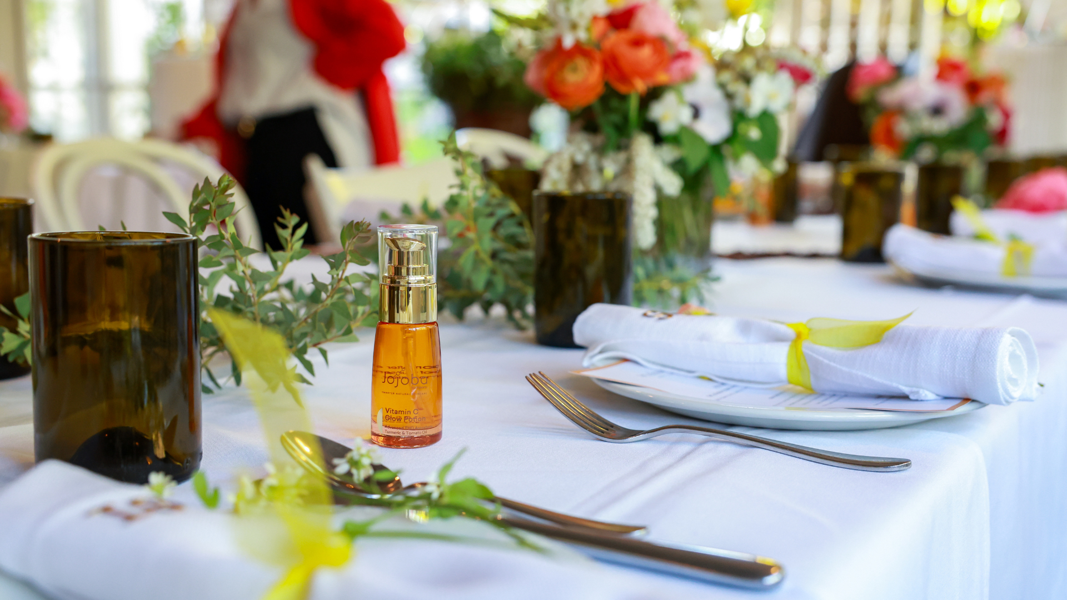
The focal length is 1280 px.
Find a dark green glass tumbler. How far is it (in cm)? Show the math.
Pixel: (118, 351)
Endpoints: (105, 231), (130, 481)
Size in pixels = √((130 - 105)² + (481 - 231)²) = 251 px
Actual size ≈ 10.5 cm
Depth = focal length · actual size / size in pixels = 1280 · 10.5 / 251 = 53.5 cm
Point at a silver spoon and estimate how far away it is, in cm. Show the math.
Pixel: (394, 486)
Endpoints: (282, 444), (643, 534)
Size in pixels = √((643 - 282)² + (534 - 444)²) = 372 px
Actual size ≈ 15.5 cm
Depth = focal length · actual size / size in pixels = 1280 · 15.5 / 372 = 53.3 cm
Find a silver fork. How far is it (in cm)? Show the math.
Pixel: (734, 436)
Endpoints: (526, 379), (910, 465)
Size in pixels = √((910 - 526)² + (465 - 379)²) = 394 px
Actual size ≈ 18.6 cm
Depth = focal length · actual size / size in pixels = 1280 · 18.6 / 394 = 60.4 cm
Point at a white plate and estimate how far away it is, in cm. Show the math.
Pixel: (782, 414)
Endpoints: (593, 379), (984, 405)
Size in pixels = √((984 - 593)² + (405 - 379)²) = 392 px
Actual size ≈ 18.9 cm
Depth = focal length · actual size / size in pixels = 1280 · 18.9 / 392 = 61.7 cm
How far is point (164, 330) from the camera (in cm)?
53.7
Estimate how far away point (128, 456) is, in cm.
53.5
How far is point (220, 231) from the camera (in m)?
0.642
